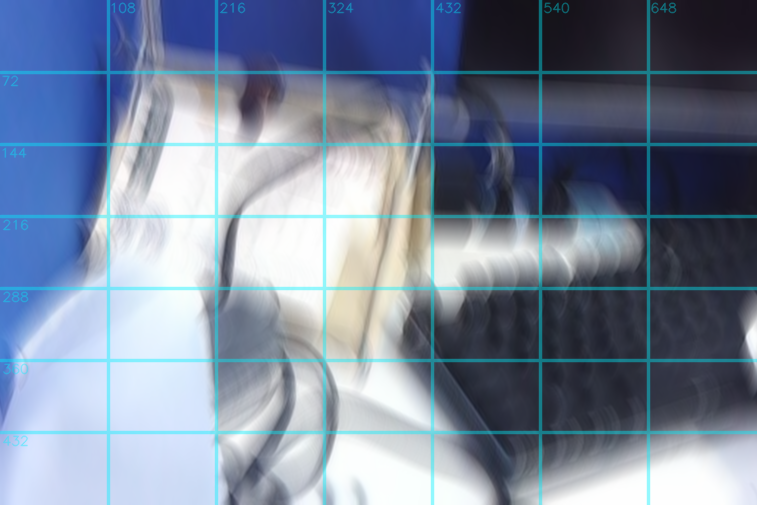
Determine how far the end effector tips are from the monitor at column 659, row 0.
39.8 centimeters
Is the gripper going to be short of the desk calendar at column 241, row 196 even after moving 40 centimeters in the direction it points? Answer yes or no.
no
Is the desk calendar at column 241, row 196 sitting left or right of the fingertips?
left
